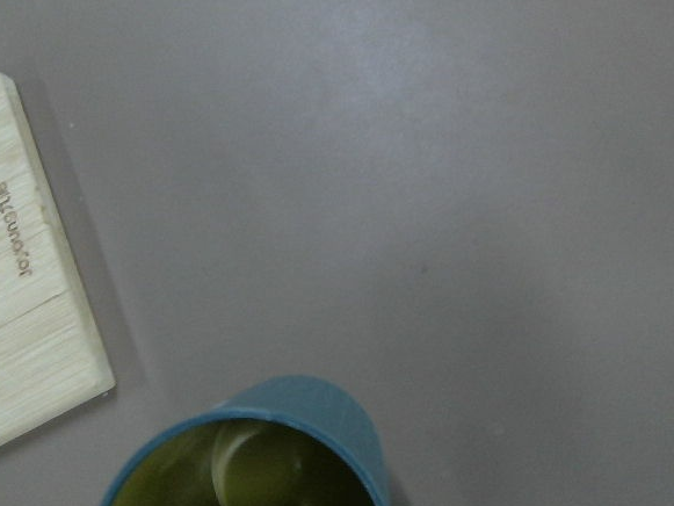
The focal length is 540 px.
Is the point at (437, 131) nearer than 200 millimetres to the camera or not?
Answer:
Nope
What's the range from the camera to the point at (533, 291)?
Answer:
288 millimetres
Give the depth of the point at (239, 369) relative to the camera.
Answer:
315 millimetres
